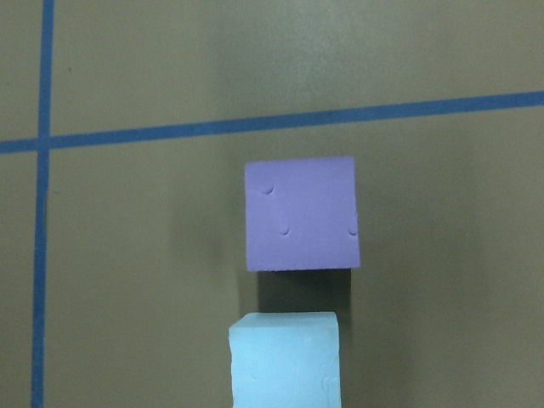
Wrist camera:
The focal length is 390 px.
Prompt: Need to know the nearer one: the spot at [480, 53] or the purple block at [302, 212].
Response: The purple block at [302, 212]

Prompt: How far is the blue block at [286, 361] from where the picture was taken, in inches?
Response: 8.0in

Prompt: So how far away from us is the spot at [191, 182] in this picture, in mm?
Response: 286mm

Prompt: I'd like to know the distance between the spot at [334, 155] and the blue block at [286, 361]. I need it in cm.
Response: 14.2cm

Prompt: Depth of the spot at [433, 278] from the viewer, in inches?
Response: 10.1in

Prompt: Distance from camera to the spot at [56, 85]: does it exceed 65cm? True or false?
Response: False

